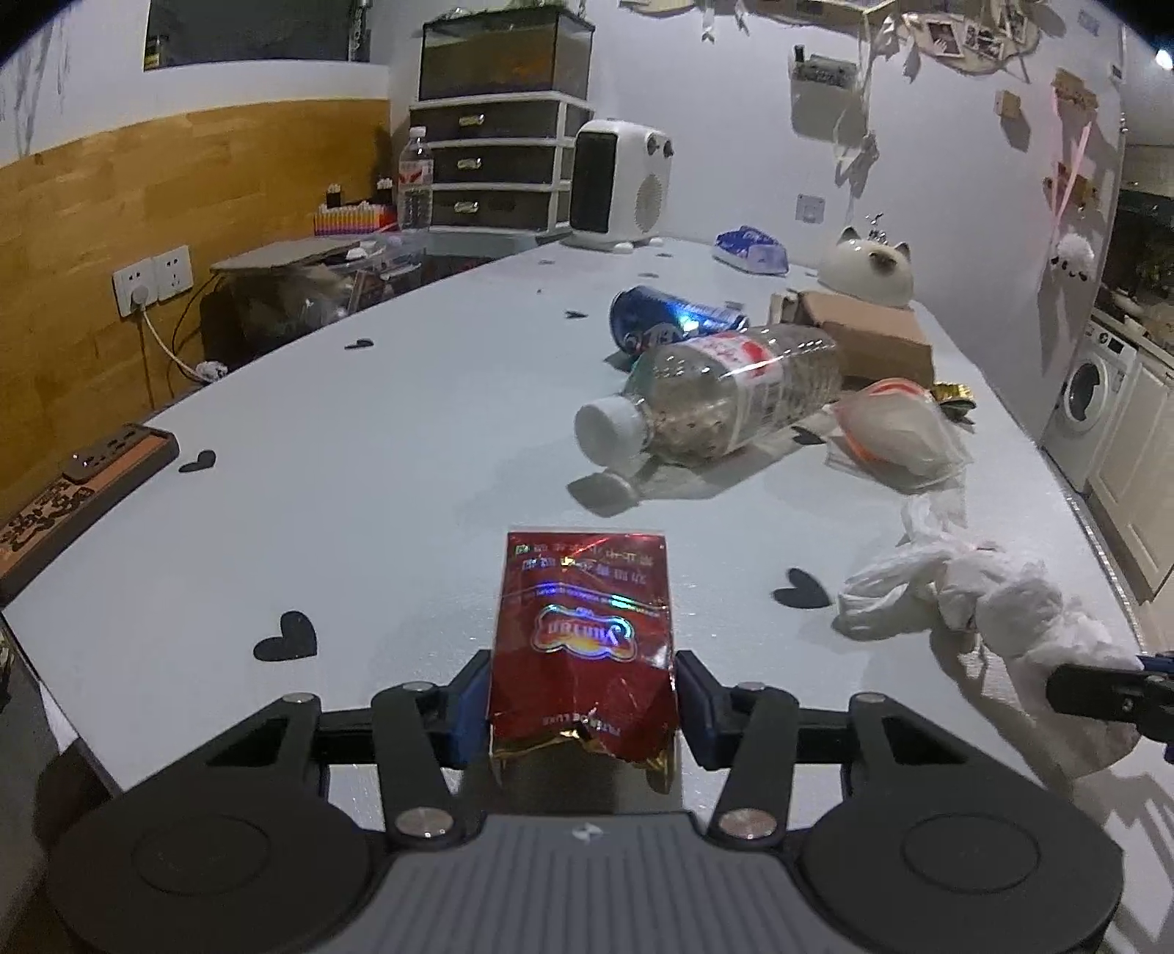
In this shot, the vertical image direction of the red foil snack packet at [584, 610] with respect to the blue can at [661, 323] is down.
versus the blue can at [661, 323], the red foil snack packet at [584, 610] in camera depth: closer
